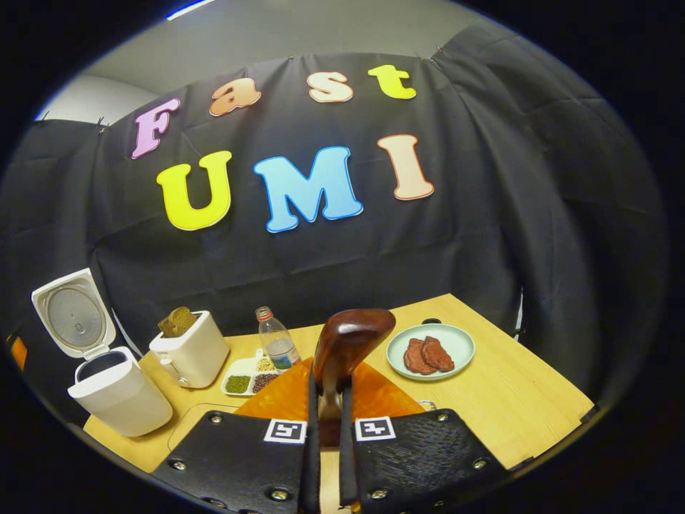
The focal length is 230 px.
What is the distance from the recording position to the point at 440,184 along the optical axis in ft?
2.698

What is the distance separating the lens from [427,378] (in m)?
0.381

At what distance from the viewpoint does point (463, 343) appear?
0.460 meters

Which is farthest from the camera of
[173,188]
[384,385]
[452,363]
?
[173,188]

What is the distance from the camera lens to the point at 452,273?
87.3 cm

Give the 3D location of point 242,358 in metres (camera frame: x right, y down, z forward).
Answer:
(-0.292, 0.342, 0.571)

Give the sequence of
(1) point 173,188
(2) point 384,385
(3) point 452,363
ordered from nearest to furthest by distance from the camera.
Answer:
1. (2) point 384,385
2. (3) point 452,363
3. (1) point 173,188

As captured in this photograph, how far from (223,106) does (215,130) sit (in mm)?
147

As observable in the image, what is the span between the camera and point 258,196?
30.36 inches

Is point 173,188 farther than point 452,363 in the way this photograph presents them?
Yes

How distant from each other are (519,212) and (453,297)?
1.496ft

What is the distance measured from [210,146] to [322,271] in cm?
72.2

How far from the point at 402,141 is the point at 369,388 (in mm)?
943

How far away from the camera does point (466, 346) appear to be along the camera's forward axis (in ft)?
1.457

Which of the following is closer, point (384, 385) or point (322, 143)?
point (384, 385)

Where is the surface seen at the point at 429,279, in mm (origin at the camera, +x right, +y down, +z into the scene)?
(351, 100, 871)

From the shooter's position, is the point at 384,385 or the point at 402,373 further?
the point at 402,373

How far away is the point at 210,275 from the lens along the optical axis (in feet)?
2.583

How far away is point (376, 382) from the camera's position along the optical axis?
0.101 m

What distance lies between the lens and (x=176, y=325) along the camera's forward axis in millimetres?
449

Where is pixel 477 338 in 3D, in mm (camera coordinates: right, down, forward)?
(348, 233, 480)

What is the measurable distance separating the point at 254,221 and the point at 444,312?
0.737m

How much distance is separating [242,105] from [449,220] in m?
1.011
